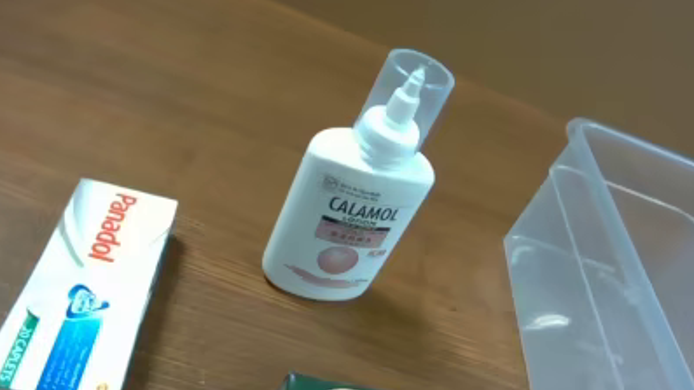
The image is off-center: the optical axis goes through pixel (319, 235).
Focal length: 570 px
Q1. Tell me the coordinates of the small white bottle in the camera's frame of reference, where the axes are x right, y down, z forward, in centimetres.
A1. (1.9, -2.1, 25.4)

